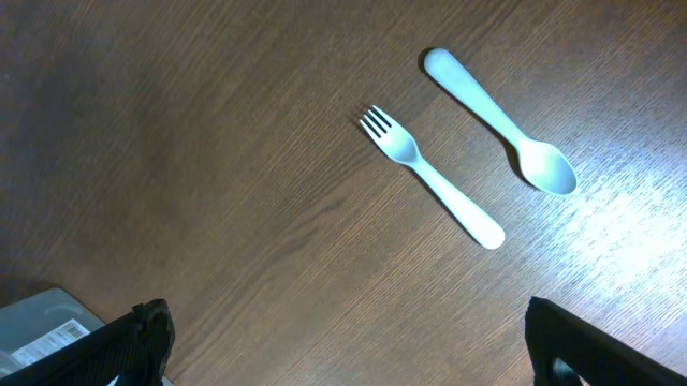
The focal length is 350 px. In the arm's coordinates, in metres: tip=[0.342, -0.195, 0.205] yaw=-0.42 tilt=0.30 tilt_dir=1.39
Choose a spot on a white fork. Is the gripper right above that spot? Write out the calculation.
White fork: pixel (390, 135)
Going straight down, the gripper lands at: (359, 198)
Error right in the image ~ 0.025 m
Error up in the image ~ 0.055 m
Image right, in the arm's axes = (cos(yaw), sin(yaw)) = (cos(-0.42), sin(-0.42)) = (0.913, -0.408)
Image up, in the arm's axes = (-sin(yaw), cos(yaw)) = (0.408, 0.913)
Move = error right * image right + error up * image up = 0.025 * (0.913, -0.408) + 0.055 * (0.408, 0.913) = (0.045, 0.040) m
Target = tip + move = (0.342, -0.195) + (0.045, 0.040) = (0.387, -0.155) m
Distance to move = sqrt(0.045**2 + 0.040**2) = 0.060 m
Lined up (within 0.02 m)? 0.060 >= 0.02, so no
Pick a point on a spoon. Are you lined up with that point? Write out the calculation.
Spoon: pixel (547, 171)
Going straight down, the gripper lands at: (359, 198)
Error right in the image ~ 0.155 m
Error up in the image ~ 0.026 m
Image right, in the arm's axes = (cos(yaw), sin(yaw)) = (cos(-0.42), sin(-0.42)) = (0.913, -0.408)
Image up, in the arm's axes = (-sin(yaw), cos(yaw)) = (0.408, 0.913)
Move = error right * image right + error up * image up = 0.155 * (0.913, -0.408) + 0.026 * (0.408, 0.913) = (0.152, -0.040) m
Target = tip + move = (0.342, -0.195) + (0.152, -0.040) = (0.494, -0.235) m
Distance to move = sqrt(0.152**2 + (-0.040)**2) = 0.157 m
Lined up (within 0.02 m)? 0.157 >= 0.02, so no
